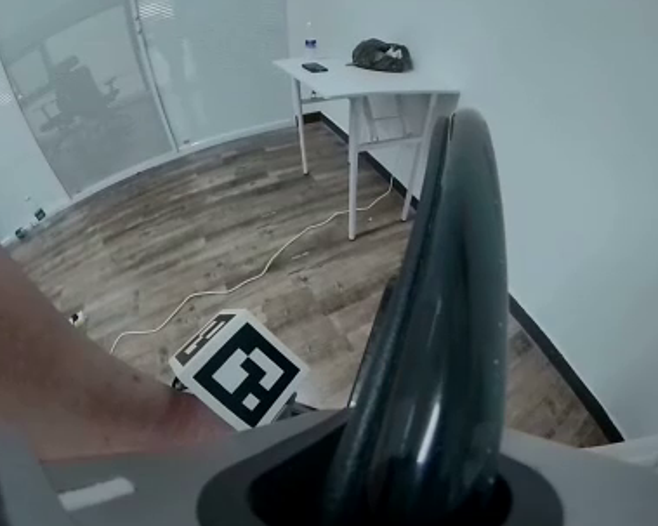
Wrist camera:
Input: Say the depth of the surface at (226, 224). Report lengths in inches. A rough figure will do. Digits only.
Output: 64
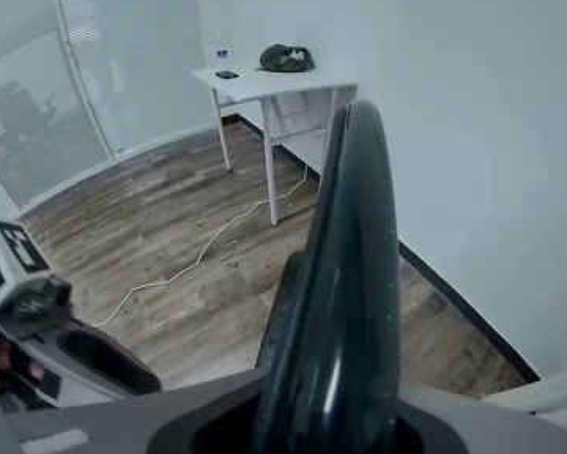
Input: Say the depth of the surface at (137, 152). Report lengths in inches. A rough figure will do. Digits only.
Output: 92
